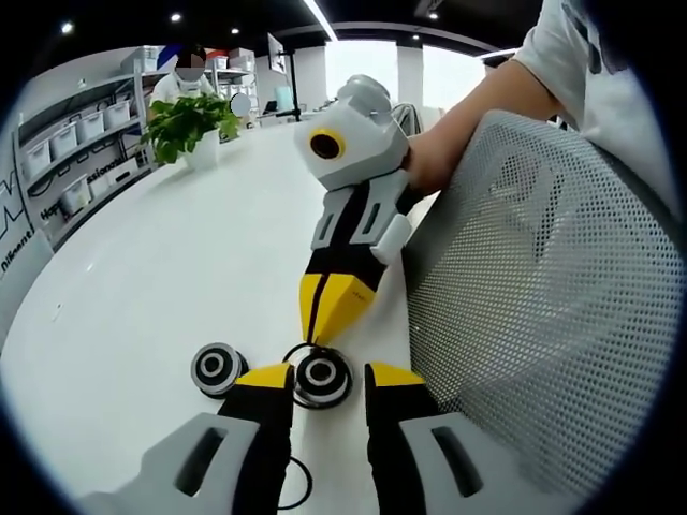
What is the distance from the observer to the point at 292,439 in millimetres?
112

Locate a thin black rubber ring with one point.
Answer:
[302, 346]

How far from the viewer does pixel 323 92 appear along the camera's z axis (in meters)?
4.035

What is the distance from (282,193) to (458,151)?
0.300 m

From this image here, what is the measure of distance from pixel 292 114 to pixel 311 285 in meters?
2.064

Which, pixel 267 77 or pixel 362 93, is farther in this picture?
pixel 267 77

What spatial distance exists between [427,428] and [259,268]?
0.222 meters

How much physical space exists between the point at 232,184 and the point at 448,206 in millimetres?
457

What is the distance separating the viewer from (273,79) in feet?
11.871

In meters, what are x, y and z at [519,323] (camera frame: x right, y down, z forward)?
(0.120, 0.042, 0.113)

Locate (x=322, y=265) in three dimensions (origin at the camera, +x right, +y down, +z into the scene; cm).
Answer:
(-1.2, 0.3, 15.8)

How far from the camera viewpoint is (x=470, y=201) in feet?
0.606

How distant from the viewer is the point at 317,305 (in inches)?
5.75

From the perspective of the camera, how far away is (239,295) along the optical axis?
20.8 centimetres

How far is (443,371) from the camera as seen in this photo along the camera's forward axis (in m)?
0.157

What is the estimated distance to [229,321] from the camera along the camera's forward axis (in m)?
0.184

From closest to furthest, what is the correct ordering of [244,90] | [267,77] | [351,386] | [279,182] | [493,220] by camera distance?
1. [351,386]
2. [493,220]
3. [279,182]
4. [244,90]
5. [267,77]

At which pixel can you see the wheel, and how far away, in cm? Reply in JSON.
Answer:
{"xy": [323, 378], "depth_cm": 13.0}

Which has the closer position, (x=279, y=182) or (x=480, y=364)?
(x=480, y=364)
